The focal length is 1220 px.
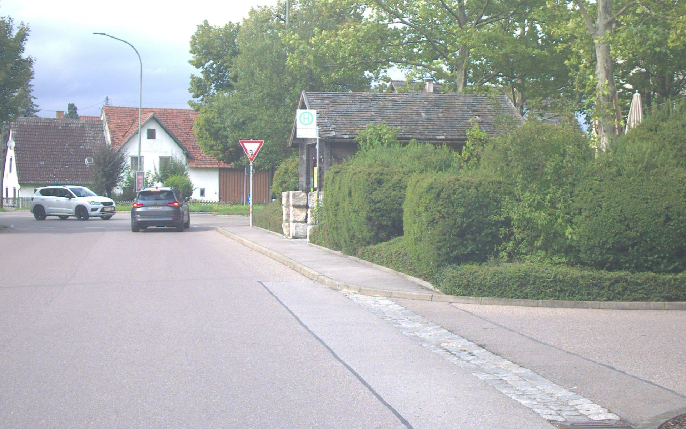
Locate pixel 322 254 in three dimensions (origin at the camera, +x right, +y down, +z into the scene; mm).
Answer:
(-372, 916, 25265)

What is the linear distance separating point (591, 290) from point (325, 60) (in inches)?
948

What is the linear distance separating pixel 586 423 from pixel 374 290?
30.5 ft

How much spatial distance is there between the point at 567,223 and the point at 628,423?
7687 millimetres

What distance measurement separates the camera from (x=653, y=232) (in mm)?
14978

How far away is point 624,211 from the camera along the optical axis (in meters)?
15.0

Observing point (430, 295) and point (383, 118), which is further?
point (383, 118)

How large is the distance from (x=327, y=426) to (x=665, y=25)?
19.4 m

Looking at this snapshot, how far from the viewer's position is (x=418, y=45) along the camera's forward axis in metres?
38.2

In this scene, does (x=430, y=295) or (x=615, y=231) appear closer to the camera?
(x=615, y=231)

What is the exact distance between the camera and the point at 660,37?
78.1 feet

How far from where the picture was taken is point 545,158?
16.8m

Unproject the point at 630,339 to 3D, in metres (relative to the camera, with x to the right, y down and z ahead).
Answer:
(2.88, 1.28, 12.19)

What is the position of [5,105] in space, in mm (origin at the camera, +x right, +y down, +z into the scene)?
(-12018, -3703, 43835)

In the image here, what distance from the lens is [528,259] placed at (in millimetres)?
16524

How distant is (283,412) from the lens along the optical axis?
8.52 meters

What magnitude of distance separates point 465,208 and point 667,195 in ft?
9.10

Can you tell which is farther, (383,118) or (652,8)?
(383,118)

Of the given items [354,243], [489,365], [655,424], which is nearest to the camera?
[655,424]

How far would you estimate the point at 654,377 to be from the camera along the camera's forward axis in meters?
9.85

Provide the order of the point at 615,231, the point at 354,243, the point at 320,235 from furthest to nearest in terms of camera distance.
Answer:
the point at 320,235, the point at 354,243, the point at 615,231

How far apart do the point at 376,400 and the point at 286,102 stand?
3495 cm

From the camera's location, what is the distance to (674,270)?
15.2 metres
